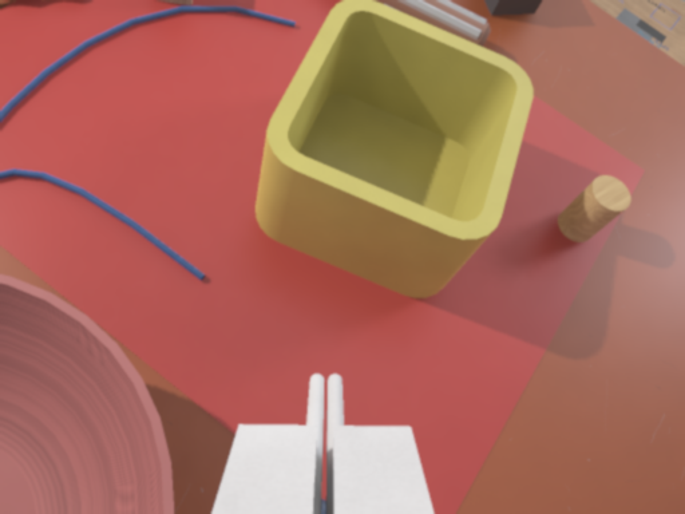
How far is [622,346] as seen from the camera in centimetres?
30.2

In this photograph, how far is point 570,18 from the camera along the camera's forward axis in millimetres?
408

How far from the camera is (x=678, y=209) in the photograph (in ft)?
1.150

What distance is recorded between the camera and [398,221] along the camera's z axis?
240mm

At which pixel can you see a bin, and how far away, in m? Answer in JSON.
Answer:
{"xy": [396, 138], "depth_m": 0.327}

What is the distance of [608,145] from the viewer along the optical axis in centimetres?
36.2

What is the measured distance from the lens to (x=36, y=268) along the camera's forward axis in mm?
259

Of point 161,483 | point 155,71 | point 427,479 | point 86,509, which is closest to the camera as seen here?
point 161,483

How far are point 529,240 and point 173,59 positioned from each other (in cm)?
21.1

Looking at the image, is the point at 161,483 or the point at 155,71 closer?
the point at 161,483

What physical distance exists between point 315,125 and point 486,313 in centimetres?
13.1

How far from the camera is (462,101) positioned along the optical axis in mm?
309

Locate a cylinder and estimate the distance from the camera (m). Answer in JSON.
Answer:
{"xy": [594, 208], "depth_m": 0.300}

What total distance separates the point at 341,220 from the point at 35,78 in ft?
0.563

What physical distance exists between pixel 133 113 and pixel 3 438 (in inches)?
6.33

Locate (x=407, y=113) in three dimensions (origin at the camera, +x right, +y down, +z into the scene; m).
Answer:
(0.035, -0.078, 0.329)

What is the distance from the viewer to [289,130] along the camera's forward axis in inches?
9.81

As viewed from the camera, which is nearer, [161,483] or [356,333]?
[161,483]

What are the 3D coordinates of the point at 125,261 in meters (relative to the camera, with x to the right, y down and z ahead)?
(-0.096, 0.002, 0.268)
